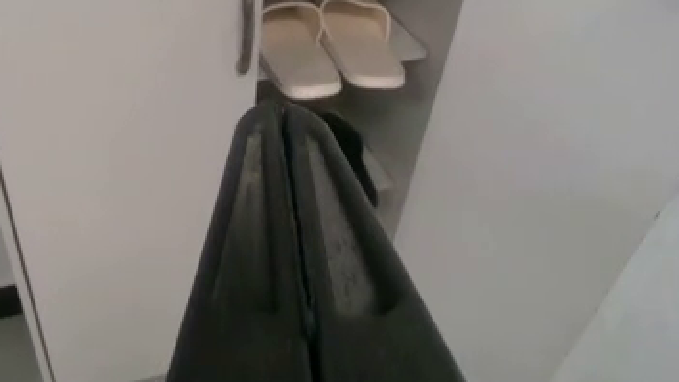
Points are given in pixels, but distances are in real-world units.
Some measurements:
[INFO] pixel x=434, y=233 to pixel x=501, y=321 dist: 13.4 cm.
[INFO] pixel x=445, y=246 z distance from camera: 86.1 cm.
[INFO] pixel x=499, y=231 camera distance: 78.9 cm.
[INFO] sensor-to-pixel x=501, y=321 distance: 83.9 cm.
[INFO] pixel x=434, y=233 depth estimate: 86.6 cm.
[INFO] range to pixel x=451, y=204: 82.6 cm.
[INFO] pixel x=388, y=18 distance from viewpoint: 74.9 cm.
